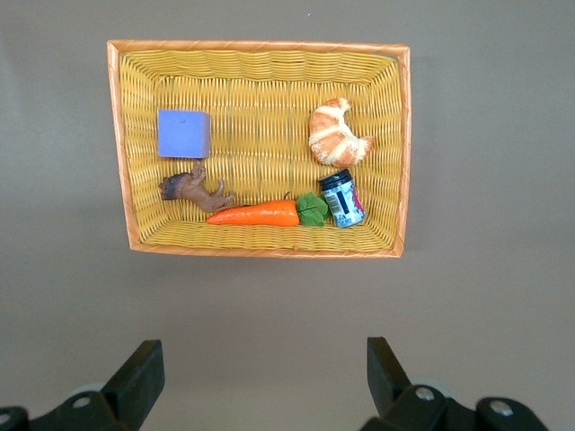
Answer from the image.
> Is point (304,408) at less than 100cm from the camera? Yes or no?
Yes.
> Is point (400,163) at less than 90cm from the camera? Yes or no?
Yes.
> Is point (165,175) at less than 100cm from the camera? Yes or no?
Yes.
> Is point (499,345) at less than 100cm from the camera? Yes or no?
Yes.
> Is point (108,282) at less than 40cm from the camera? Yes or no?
No.
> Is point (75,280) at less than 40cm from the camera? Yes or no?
No.
